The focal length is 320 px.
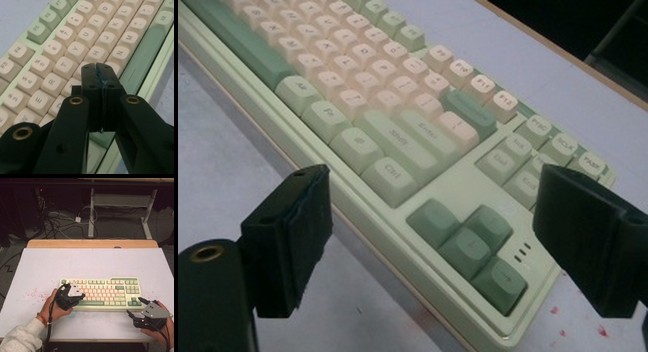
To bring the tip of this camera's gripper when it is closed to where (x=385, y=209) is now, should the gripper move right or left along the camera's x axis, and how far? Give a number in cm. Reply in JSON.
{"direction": "left", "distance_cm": 1.9}

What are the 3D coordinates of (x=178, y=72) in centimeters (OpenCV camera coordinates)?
(-13.9, -6.2, 18.6)

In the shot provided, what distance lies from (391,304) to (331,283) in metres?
0.028

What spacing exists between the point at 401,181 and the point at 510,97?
0.107m

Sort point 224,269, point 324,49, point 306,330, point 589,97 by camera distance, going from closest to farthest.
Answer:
point 224,269
point 306,330
point 324,49
point 589,97

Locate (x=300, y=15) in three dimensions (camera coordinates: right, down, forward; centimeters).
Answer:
(-7.8, -11.1, 21.8)

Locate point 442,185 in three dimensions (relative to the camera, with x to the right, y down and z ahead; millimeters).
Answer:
(15, 5, 162)

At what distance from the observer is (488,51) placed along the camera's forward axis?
34.7 centimetres

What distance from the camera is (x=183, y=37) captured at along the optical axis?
0.191 meters

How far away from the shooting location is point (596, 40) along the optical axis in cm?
142.8

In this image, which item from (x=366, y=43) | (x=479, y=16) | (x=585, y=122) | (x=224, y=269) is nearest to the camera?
(x=224, y=269)

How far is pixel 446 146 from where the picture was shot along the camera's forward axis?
0.561 feet

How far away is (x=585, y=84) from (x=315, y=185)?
1.254 ft

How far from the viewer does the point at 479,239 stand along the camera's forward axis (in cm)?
13.9

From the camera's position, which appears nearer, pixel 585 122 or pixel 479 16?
pixel 585 122

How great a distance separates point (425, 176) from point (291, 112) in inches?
3.04

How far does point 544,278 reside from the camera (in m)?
0.144

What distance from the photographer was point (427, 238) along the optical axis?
13.9 centimetres

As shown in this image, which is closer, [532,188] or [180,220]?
[180,220]

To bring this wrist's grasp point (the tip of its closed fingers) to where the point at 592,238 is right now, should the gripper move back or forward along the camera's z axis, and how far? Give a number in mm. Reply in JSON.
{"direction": "back", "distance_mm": 34}

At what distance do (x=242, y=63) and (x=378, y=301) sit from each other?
0.148 metres

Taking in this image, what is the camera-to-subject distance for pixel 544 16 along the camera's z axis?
5.075 ft

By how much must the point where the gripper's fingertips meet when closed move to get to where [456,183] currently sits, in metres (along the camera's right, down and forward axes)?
(0.015, -0.002, 0.052)

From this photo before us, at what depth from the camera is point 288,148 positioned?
0.161 meters

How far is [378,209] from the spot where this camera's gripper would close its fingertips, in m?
0.039

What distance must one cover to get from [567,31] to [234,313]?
1.769 m

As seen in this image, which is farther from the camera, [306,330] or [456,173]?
[456,173]
